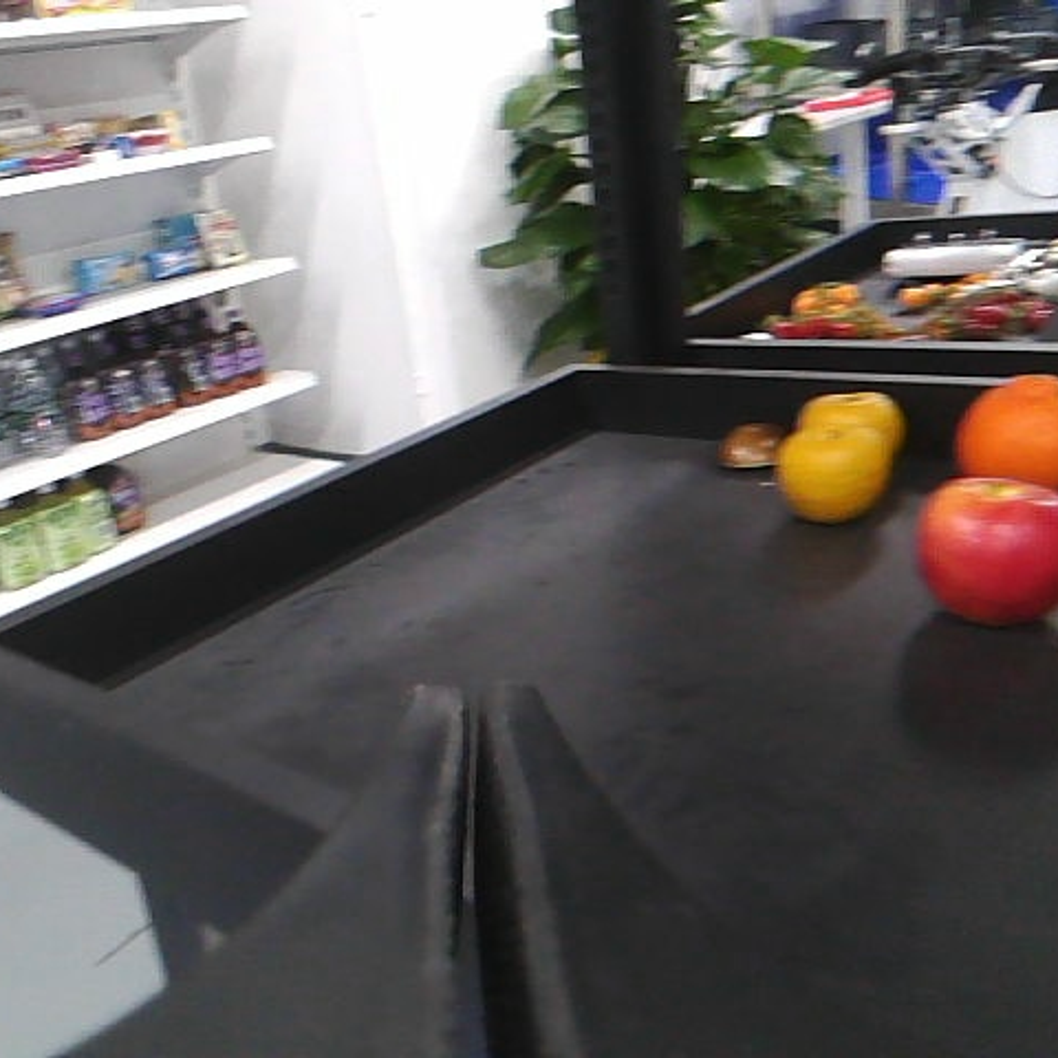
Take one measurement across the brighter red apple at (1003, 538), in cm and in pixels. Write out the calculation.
True size: about 9.2 cm
Edges: (1003, 479), (1003, 624)
Size in the image = 624 - 479 = 145 px
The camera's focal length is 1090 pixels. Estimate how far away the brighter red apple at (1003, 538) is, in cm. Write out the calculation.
Distance = focal length * true size / size in the image = 1090 * 9.2 / 145 = 69.2 cm
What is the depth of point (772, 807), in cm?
56.4
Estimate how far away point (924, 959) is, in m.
0.46
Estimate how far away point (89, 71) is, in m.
2.70
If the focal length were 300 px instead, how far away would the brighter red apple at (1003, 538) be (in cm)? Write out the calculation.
Distance = focal length * true size / size in the image = 300 * 9.2 / 145 = 19.0 cm
